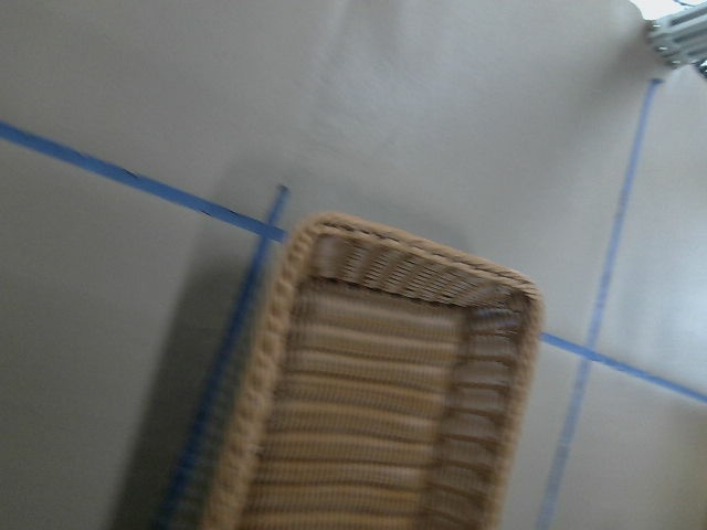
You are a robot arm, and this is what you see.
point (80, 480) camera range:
326 mm
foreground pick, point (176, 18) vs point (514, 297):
point (176, 18)
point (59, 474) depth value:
320 mm
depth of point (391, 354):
428 mm
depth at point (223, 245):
366 mm
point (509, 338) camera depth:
442 mm
